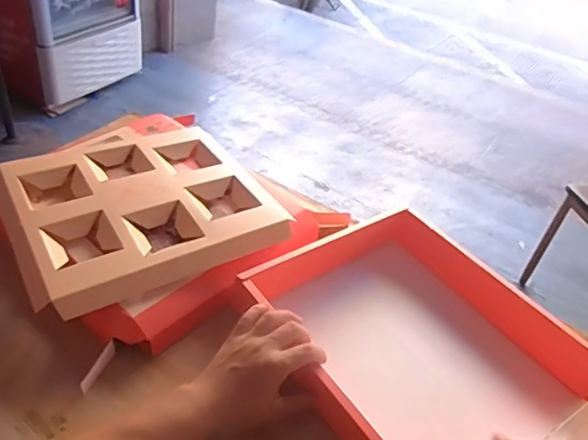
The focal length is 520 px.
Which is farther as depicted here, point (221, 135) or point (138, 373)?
point (221, 135)

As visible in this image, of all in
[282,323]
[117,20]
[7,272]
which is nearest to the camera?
[282,323]

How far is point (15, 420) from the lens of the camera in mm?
532

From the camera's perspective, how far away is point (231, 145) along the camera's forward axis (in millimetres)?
2509

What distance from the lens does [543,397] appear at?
0.66 meters

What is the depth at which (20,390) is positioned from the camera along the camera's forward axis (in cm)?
57.2

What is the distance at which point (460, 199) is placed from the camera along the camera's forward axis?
2.48 meters

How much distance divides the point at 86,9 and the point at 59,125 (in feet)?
1.82

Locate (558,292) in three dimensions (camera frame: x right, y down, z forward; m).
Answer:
(0.977, 0.274, 2.026)

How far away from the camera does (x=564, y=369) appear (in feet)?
2.19

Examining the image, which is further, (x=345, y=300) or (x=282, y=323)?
(x=345, y=300)

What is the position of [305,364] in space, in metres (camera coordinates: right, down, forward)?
(0.012, 0.157, 0.563)

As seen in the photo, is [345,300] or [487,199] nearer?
[345,300]

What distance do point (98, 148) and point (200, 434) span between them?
52.7 cm

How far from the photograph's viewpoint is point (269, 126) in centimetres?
274.2

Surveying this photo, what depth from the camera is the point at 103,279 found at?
62.7 centimetres

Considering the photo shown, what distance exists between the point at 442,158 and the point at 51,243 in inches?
95.08

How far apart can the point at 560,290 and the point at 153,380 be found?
182.7 centimetres

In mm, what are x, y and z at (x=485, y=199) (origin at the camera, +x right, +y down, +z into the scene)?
(881, -91, 2513)

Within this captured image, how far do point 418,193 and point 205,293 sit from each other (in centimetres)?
191.7

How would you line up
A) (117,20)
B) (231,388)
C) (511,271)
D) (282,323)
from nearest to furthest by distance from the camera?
(231,388)
(282,323)
(511,271)
(117,20)

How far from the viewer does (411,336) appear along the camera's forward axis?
733 mm

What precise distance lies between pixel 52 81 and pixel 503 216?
7.090 ft
